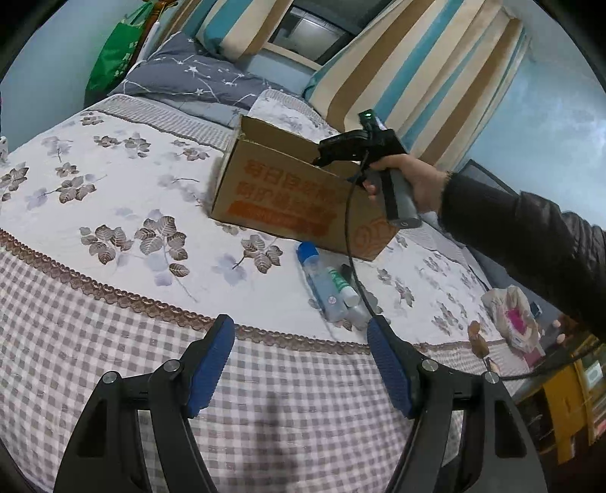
<question>distance camera the surface at column 375, row 378
[A] 24.2 centimeters
[B] 34.5 centimeters
[C] 17.0 centimeters
[D] 49.2 centimeters</question>
<answer>A</answer>
<question>The surface at column 174, row 83 or the surface at column 184, row 290: which one is nearer the camera?
[A] the surface at column 174, row 83
[B] the surface at column 184, row 290</question>
<answer>B</answer>
<question>Work out how far the surface at column 443, row 285 is from the camera's viewpoint.
[A] 59.3 centimeters
[B] 37.0 centimeters
[C] 23.0 centimeters</question>
<answer>A</answer>
